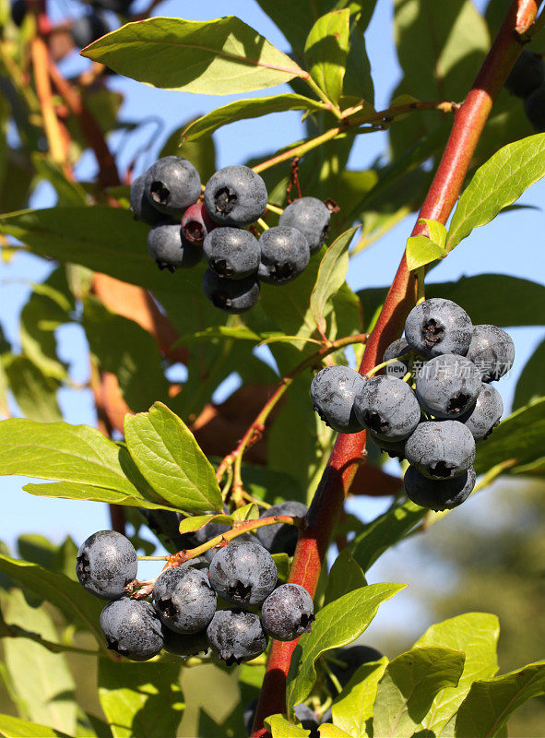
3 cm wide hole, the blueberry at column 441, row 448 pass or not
Yes.

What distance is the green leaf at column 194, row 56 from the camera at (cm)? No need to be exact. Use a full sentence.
The camera is separated from the green leaf at column 194, row 56 by 28 cm.

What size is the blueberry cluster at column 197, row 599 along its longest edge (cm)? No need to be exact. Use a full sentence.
At its longest, the blueberry cluster at column 197, row 599 measures roughly 5 cm.

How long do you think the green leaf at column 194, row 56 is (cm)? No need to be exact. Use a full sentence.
Based on the photo, the length of the green leaf at column 194, row 56 is estimated at 5 cm.

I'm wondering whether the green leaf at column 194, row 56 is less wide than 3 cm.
Yes.

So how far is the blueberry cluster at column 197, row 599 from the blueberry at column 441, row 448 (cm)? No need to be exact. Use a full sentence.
The blueberry cluster at column 197, row 599 and the blueberry at column 441, row 448 are 6 cm apart.

